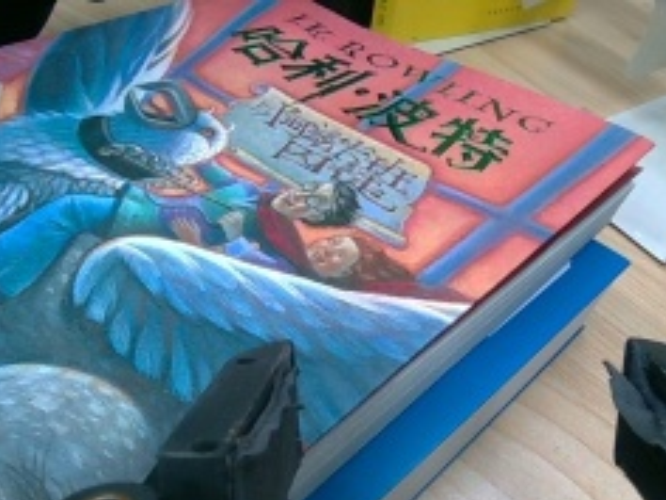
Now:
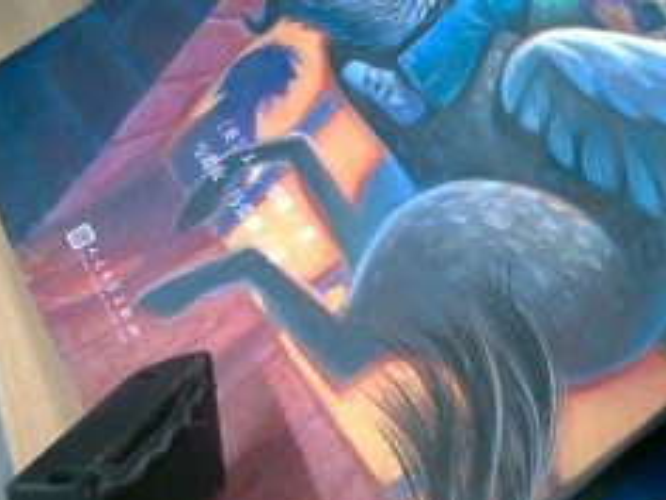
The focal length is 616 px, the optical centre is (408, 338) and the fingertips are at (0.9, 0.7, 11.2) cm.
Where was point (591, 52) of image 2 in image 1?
[161, 257]
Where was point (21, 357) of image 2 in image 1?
out of view
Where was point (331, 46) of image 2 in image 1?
out of view
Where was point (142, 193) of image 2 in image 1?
out of view
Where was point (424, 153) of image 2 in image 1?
out of view
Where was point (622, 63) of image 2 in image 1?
[185, 269]
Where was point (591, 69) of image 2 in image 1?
[159, 271]
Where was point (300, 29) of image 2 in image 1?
out of view
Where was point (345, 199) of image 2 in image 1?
out of view
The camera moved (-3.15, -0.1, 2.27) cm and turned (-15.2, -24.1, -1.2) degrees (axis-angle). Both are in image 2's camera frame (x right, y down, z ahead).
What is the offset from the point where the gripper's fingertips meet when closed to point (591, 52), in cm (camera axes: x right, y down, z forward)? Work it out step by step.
In image 1: (161, 257)
Lens distortion: small
With the camera's turn undone = (161, 257) rotated by (15.2, 24.1, 1.2) degrees = (430, 89)
Disparity in x = 430 - 591 = -161 px
Pixels from centre = 430 - 408 = 22 px
Depth = (focal length * move right - pixels from centre * move ahead) / disparity = (616 * (-3.15) - 22 * 2.27) / (-161) = (-1940.4 - 49.94) / (-161) = -1990.34 / (-161) = 12.4 cm
Right of the camera = (x - centre x) * depth / focal length = (591 - 408) * 12.4 / 616 = 3.7 cm
Down from the camera = (y - centre y) * depth / focal length = (52 - 338) * 12.4 / 616 = -5.8 cm
Offset = (right, down, depth) - fingertips = (3.7, -5.8, 12.4) - (0.9, 0.7, 11.2) = (2.8, -6.5, 1.2) cm
Between the fingers? no
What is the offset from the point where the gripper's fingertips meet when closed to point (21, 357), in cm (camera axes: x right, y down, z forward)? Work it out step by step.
In image 1: out of view, so can't triangulate
Depth by eye ≈ 17.3 cm
Right of the camera = (x - centre x) * depth / focal length = (21 - 408) * 17.3 / 616 = -10.9 cm
Down from the camera = (y - centre y) * depth / focal length = (357 - 338) * 17.3 / 616 = 0.5 cm
Offset = (right, down, depth) - fingertips = (-10.9, 0.5, 17.3) - (0.9, 0.7, 11.2) = (-11.8, -0.2, 6.1) cm
Between the fingers? no
